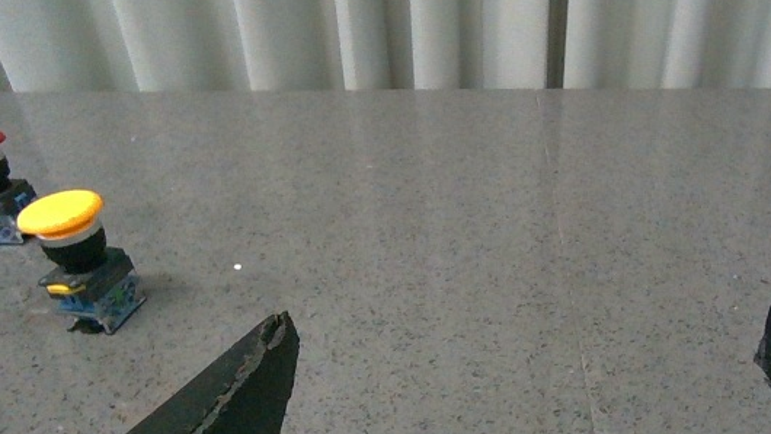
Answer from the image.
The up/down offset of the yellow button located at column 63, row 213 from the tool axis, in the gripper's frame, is 9 cm down.
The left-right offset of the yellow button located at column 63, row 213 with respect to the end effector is 22 cm left.
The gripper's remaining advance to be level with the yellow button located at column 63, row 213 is 18 cm.
